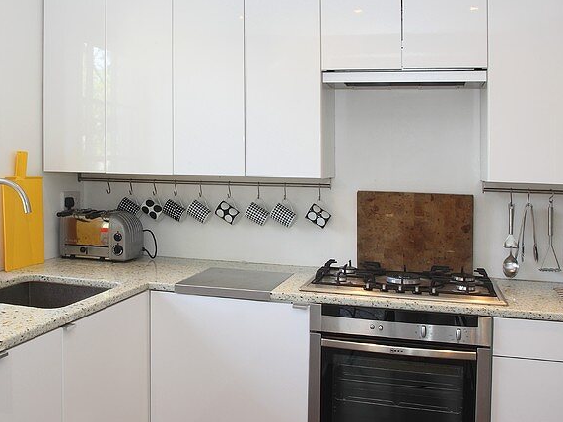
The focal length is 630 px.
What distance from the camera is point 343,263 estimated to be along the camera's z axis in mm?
2995

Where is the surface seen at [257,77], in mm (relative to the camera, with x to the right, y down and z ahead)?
(-104, -574, 2707)

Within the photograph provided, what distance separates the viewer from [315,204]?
3.01 meters

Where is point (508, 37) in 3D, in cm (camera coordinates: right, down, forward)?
(88, -67, 249)

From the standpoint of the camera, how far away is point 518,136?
98.6 inches

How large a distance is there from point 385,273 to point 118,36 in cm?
161

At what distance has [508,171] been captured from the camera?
99.2 inches

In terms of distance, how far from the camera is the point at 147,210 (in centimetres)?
322

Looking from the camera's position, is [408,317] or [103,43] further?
[103,43]

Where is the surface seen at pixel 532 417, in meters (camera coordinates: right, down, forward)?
(0.87, 0.72, 2.25)

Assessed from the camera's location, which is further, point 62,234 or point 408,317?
point 62,234

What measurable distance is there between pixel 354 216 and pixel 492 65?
90 centimetres

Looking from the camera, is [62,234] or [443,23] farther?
[62,234]

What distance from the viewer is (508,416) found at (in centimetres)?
226

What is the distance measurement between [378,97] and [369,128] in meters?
0.15

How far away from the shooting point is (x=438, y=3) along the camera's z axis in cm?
254

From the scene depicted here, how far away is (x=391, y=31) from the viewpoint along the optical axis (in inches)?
102

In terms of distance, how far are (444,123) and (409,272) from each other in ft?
2.25

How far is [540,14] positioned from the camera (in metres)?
2.47

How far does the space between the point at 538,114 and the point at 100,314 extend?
5.95 feet

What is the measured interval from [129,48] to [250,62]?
582 millimetres
